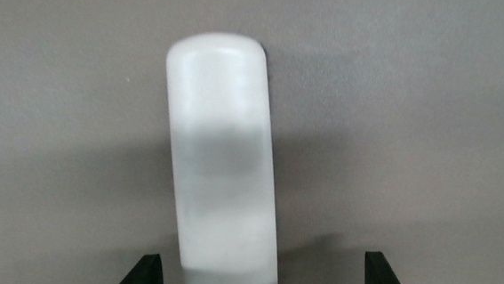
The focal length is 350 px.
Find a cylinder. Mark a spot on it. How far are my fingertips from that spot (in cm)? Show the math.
Where the fingertips would meet: pixel (264, 259), depth ≈ 16.4 cm
Cylinder: pixel (218, 87), depth ≈ 12.9 cm
Ahead = object depth - fingertip depth = 12.9 - 16.4 = -3.5 cm
Right of the fingertips ≈ -1.5 cm
Down from the fingertips ≈ -7.7 cm
Distance = sqrt(ahead^2 + right^2 + down^2) = sqrt((-3.5)^2 + (-1.5)^2 + (-7.7)^2) = 8.6 cm
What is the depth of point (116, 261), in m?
0.182
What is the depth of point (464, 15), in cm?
16.9
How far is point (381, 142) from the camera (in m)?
0.176
